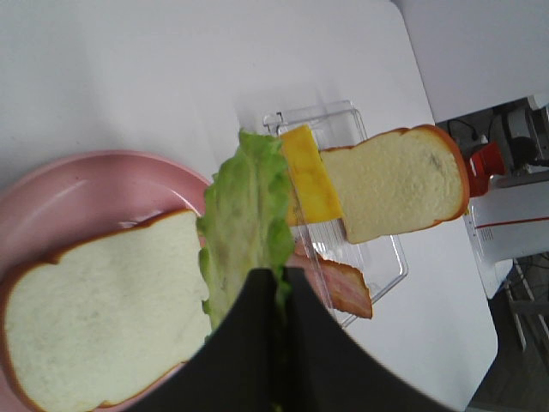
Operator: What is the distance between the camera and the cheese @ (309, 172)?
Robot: 34 centimetres
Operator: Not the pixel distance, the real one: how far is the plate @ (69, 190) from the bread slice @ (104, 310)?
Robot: 8 centimetres
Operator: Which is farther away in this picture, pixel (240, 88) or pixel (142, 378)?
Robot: pixel (240, 88)
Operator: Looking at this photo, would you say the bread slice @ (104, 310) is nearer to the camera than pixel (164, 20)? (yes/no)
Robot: yes
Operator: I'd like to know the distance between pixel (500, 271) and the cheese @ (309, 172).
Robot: 199 centimetres
